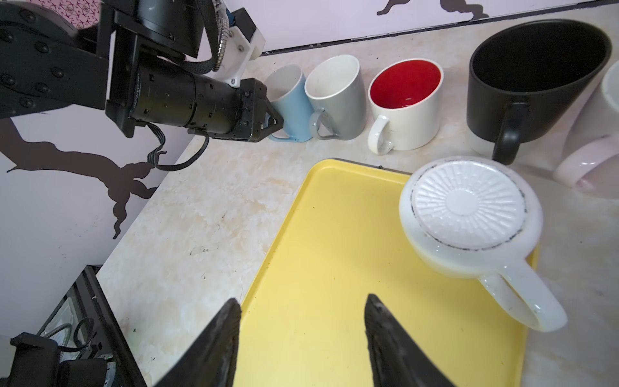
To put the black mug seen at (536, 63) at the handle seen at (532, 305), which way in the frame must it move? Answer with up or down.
down
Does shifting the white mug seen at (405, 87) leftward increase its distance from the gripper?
no
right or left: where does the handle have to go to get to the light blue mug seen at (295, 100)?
left
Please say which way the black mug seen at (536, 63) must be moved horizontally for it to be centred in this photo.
left
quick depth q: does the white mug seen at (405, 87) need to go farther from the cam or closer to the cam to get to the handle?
closer
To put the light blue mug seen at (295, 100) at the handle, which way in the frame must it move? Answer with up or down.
down
